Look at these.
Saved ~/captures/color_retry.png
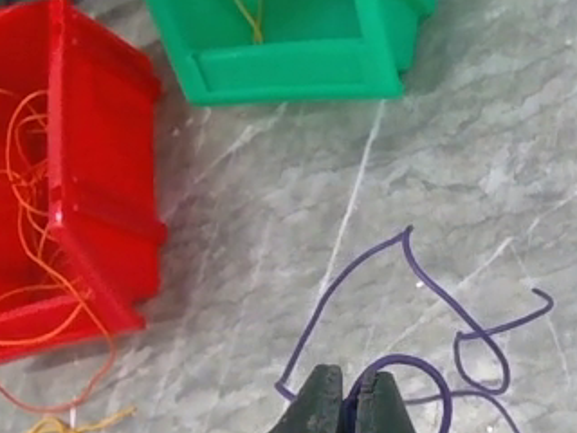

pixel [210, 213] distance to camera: 43.2 cm
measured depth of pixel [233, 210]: 42.4 cm
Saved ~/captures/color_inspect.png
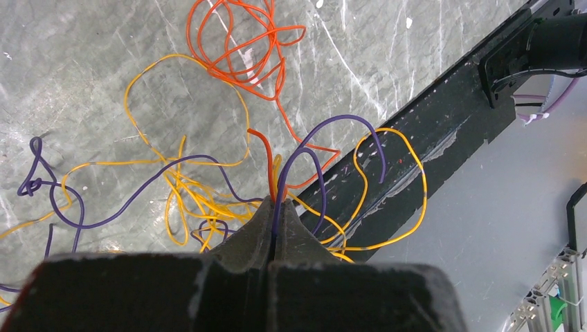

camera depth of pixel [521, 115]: 42.5 cm
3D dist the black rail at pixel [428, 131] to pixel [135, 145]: 30.7 cm
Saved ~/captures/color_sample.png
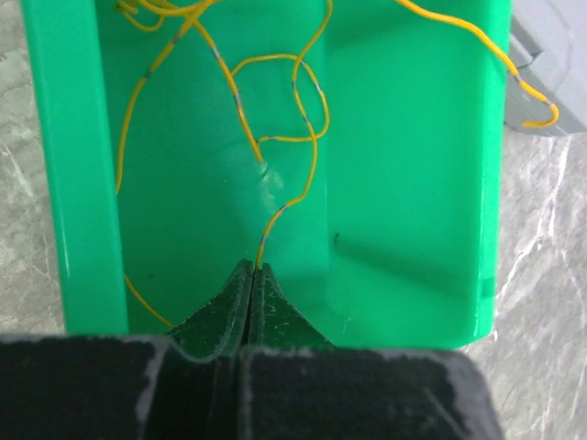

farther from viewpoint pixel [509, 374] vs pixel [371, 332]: pixel [509, 374]
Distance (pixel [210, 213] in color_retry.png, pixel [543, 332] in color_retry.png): 19.3 cm
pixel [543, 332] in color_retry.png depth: 31.9 cm
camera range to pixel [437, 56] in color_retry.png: 38.4 cm
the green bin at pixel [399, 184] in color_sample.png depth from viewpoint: 14.6 cm
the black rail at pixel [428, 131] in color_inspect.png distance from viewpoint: 35.0 cm
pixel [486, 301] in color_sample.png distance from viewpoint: 12.8 cm
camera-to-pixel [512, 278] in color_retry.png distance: 33.3 cm
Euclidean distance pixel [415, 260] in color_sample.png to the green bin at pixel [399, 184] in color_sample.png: 2.8 cm
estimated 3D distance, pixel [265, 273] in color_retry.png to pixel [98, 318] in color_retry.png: 8.6 cm
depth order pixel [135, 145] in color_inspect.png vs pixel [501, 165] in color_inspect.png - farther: pixel [501, 165] in color_inspect.png
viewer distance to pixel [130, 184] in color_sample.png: 14.0 cm
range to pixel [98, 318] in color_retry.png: 40.1 cm
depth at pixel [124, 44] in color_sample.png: 13.4 cm
